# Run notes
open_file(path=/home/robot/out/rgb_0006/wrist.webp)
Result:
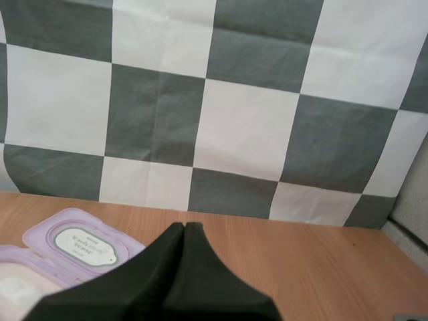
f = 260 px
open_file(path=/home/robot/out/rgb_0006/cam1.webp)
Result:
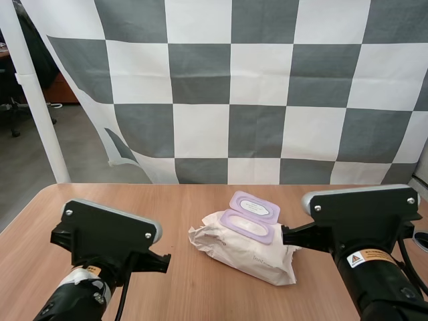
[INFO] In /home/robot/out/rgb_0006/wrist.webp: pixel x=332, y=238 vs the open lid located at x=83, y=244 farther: Pixel x=332, y=238.
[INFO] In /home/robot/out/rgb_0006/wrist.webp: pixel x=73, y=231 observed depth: 10.6 inches.
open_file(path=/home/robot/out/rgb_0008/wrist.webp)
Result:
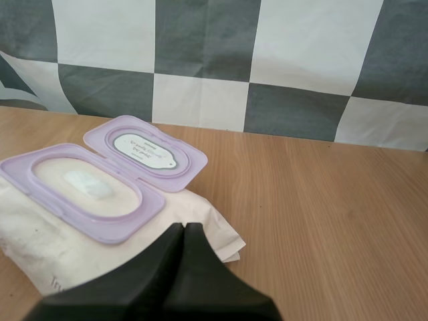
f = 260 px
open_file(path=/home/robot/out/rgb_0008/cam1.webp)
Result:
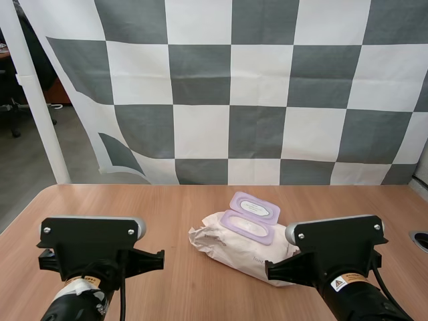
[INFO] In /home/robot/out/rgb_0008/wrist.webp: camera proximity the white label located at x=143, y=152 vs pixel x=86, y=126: The white label located at x=143, y=152.
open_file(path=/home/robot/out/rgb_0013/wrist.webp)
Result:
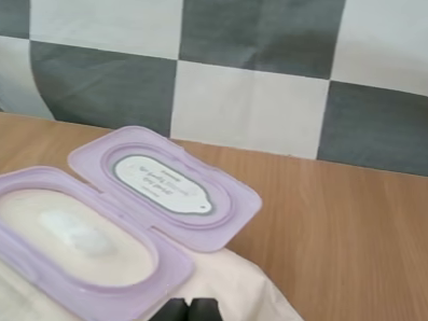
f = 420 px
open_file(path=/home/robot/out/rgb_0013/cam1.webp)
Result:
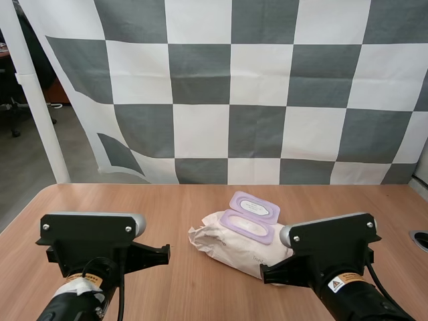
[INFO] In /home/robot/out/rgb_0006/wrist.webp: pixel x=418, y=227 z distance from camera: 17.7 inches.
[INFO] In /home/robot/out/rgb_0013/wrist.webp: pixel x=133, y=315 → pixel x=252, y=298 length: 2.3 inches.
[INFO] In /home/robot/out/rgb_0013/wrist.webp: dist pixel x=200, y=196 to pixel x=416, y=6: 10.6 inches.
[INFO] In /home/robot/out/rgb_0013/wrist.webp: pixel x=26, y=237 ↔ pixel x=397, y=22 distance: 13.7 inches.
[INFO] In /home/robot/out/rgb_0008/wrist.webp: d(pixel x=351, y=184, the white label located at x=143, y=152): 10.7 inches.
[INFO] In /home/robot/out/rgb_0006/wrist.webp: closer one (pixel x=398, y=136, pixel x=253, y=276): Pixel x=253, y=276.
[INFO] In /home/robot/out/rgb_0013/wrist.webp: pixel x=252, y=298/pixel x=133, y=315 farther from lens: Pixel x=252, y=298.
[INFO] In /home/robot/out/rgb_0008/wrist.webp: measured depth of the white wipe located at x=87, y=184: 7.5 inches.
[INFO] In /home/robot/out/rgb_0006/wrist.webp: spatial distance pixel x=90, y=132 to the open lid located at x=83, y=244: 9.2 inches.
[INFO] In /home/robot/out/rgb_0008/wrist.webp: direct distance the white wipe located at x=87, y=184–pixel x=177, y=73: 10.9 inches.
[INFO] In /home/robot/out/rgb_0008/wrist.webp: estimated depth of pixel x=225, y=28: 15.0 inches.
